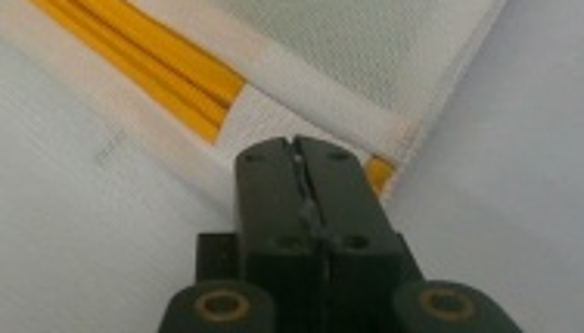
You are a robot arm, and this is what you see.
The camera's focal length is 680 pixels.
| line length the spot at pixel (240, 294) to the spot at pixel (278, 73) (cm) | 5 |
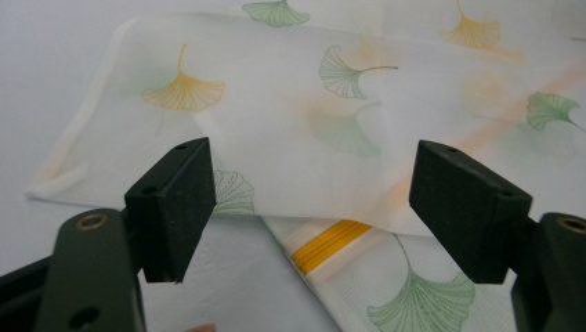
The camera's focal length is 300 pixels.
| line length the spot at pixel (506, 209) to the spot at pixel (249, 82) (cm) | 18 |
